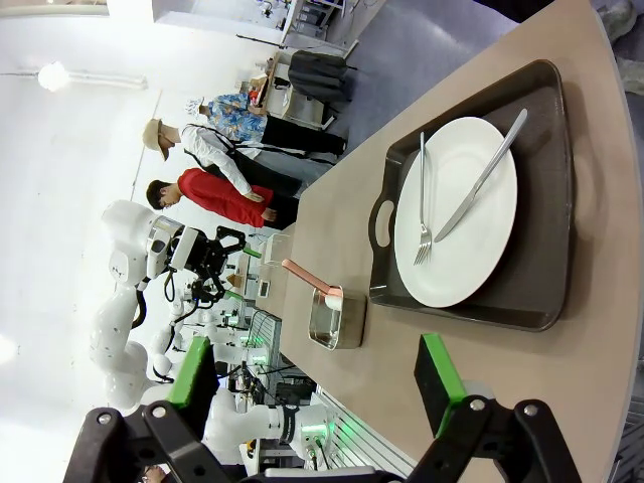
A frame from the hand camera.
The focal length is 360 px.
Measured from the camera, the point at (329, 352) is 0.83 m away.
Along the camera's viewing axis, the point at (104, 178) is 3.71 m out.
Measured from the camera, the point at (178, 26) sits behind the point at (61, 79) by 0.47 m.
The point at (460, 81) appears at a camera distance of 0.51 m.
